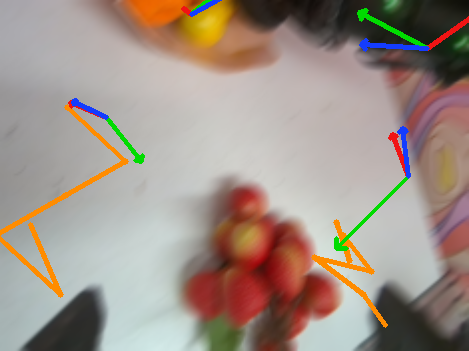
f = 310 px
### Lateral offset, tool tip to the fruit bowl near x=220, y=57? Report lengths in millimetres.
left: 11 mm

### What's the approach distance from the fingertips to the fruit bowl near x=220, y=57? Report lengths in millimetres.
291 mm

